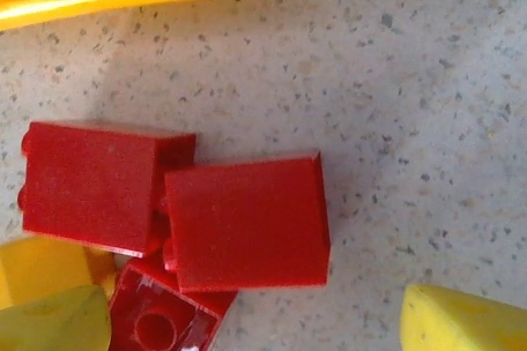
[request] If we cropped this photo down to only its left half, would the red lego near column 91, row 191 still be in it?
[reply] yes
[request] Taking the gripper as zero, is the red lego near column 91, row 191's sideways error toward the camera's right or left?
[reply] left
